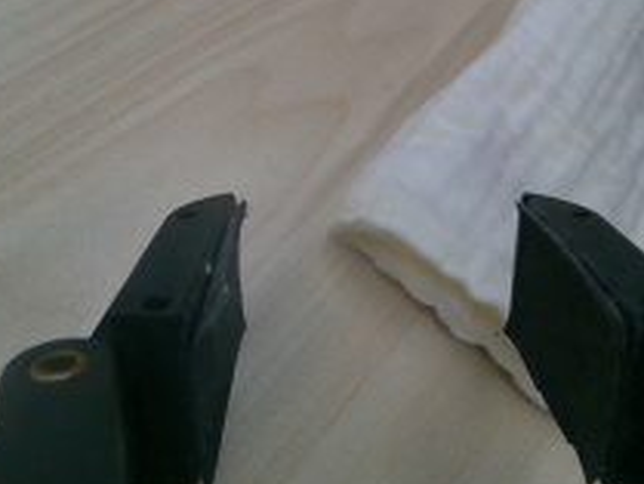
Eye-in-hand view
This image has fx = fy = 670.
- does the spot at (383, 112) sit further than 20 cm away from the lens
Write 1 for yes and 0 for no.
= 0
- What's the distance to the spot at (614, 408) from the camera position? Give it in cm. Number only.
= 7.1
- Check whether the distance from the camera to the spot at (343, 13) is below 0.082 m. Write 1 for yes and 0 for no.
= 0
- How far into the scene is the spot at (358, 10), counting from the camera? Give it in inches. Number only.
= 7.3
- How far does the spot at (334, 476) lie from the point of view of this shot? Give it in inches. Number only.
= 5.1
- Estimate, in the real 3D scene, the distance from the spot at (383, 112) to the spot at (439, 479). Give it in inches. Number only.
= 3.5
